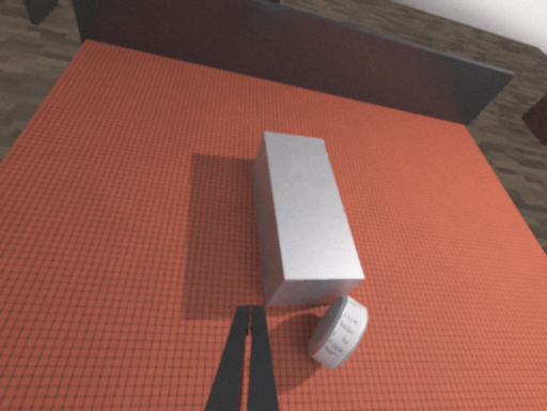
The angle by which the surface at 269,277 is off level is 90°.
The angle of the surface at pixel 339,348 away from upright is 43°.
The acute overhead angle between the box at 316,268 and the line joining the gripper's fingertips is 84°.
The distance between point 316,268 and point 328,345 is 8.4 centimeters.
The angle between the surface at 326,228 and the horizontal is 0°.
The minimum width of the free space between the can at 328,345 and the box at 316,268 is 0.5 centimeters.
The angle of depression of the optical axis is 50°.
